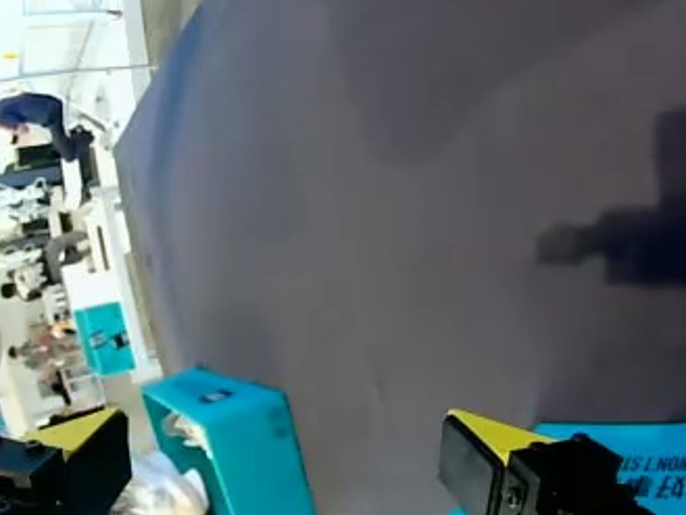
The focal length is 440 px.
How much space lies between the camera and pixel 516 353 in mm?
350

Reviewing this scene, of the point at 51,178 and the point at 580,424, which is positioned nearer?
the point at 580,424

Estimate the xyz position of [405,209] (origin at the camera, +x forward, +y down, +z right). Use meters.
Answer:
(0.413, -0.045, 0.060)

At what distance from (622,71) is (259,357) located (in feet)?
2.041

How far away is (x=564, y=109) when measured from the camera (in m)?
0.281

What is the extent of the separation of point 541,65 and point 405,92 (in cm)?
13.5

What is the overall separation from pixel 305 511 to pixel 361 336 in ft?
1.213

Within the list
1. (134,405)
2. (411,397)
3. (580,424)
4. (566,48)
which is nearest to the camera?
(566,48)

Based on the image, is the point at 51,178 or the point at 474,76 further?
the point at 51,178

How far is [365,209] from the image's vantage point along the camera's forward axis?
17.78 inches

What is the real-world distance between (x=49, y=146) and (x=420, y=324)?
4.562m

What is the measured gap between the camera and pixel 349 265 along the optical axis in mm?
489

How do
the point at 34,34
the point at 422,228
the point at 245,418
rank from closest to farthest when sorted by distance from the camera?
the point at 422,228, the point at 245,418, the point at 34,34

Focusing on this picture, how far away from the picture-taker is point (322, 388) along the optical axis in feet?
1.877

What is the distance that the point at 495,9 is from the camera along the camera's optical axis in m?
0.297

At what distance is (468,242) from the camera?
37.0 centimetres

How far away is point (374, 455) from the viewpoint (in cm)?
51.4

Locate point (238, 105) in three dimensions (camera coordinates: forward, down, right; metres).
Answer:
(0.593, -0.219, -0.146)

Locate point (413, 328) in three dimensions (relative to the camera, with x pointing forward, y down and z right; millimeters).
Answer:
(434, 70, 72)

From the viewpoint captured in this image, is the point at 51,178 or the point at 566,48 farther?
the point at 51,178

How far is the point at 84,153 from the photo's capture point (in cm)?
340.5

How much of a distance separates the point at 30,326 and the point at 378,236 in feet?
24.214

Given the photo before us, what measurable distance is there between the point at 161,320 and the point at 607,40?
1077 mm
